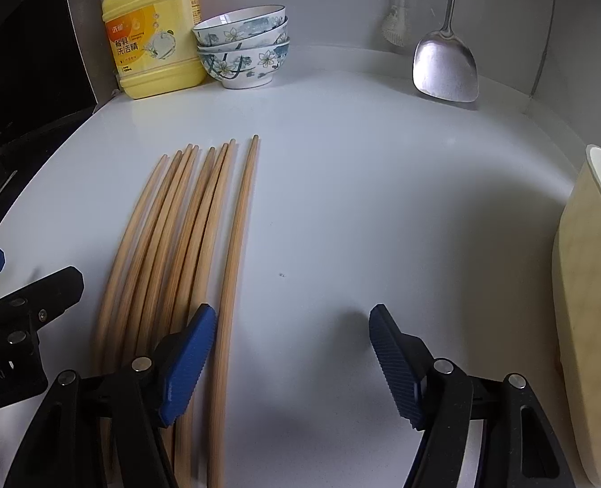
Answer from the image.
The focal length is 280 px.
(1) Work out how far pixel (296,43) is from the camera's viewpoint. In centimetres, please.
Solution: Approximately 32.6 centimetres
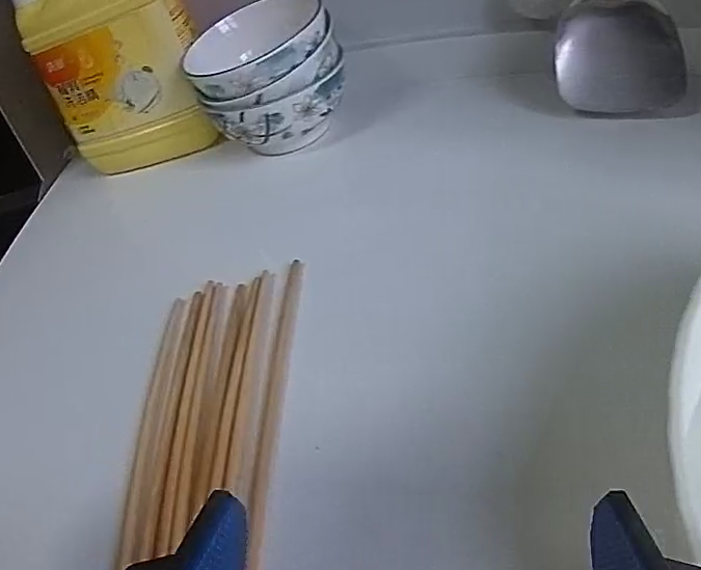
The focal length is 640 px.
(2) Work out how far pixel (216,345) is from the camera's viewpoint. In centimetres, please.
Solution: Approximately 37.0 centimetres
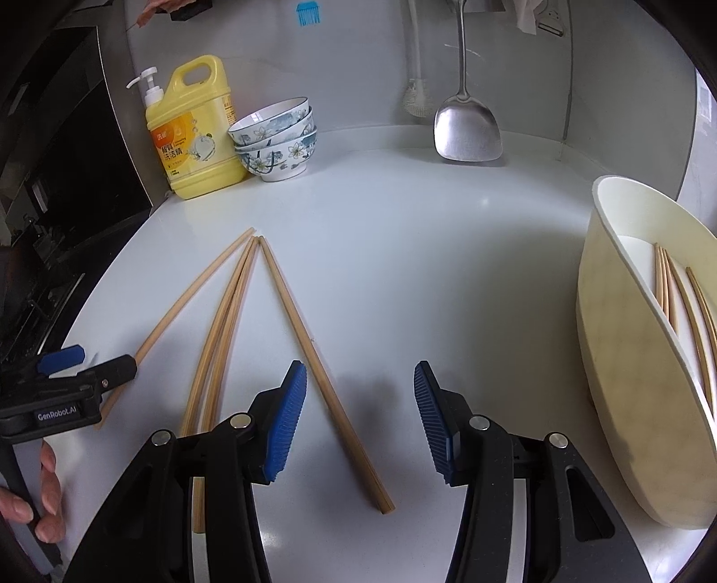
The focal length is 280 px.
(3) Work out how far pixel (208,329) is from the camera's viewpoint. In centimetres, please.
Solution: Approximately 18.0 centimetres
